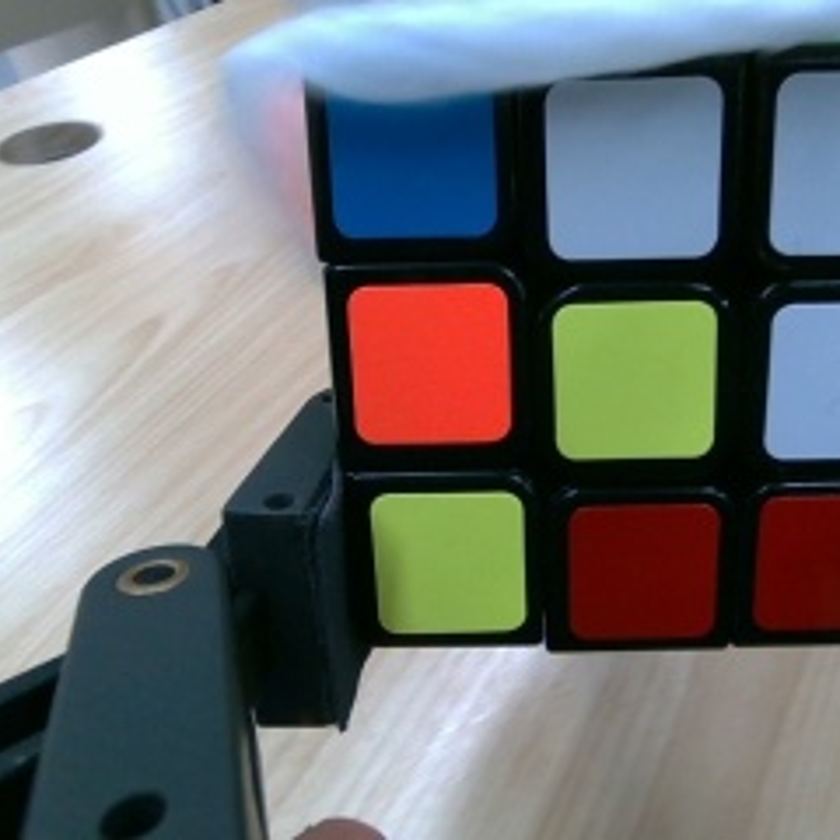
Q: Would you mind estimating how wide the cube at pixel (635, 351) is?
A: 1.6cm
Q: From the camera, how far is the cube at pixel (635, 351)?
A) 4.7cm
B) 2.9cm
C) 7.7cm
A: C)
